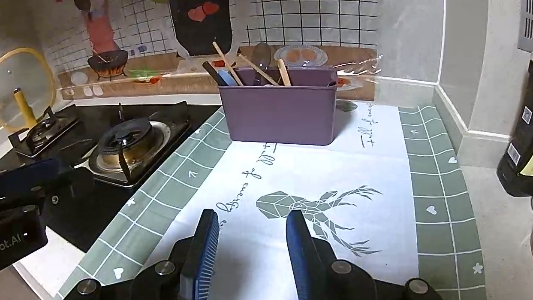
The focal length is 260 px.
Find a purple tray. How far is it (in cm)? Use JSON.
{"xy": [260, 113], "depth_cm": 42.0}
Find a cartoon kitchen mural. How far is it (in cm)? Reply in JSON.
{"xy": [108, 60], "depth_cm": 74.2}
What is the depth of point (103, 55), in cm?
73.5
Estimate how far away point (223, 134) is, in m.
0.488
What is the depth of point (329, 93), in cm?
37.0
